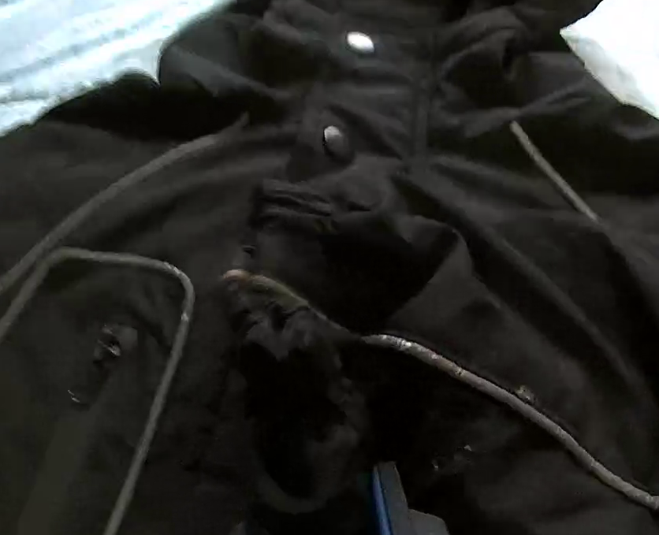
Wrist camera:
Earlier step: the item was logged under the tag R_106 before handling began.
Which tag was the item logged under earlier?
It was logged under the tag R_106.
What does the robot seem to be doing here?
It seems to be handling a dark garment, perhaps to fold or straighten it.
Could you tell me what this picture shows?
A black jacket with round metallic snaps and grey piping lies on a pale surface, with a blue and dark gripper-like part at the bottom edge.
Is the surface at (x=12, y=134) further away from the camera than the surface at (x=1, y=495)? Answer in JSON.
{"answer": true}
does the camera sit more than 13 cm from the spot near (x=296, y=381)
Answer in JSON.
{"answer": false}
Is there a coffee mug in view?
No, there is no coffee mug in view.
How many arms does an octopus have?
An octopus has eight arms.
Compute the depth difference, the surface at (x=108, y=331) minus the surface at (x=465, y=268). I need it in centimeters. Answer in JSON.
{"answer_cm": 3.1}
